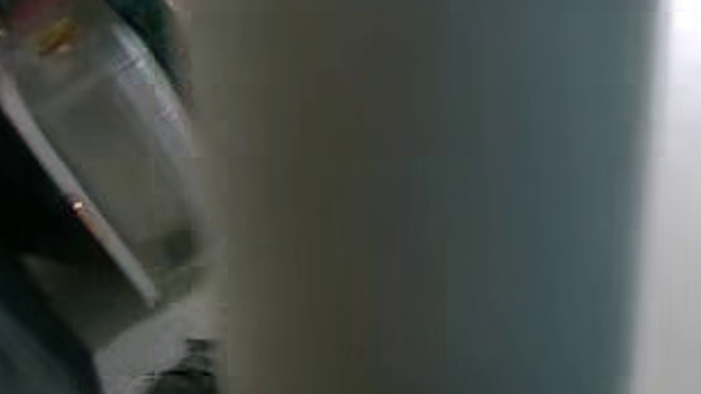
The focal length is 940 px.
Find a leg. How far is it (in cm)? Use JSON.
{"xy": [422, 292], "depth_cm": 5.9}
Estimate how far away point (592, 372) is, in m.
0.066
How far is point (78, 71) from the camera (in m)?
0.961
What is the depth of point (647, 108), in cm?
6.3
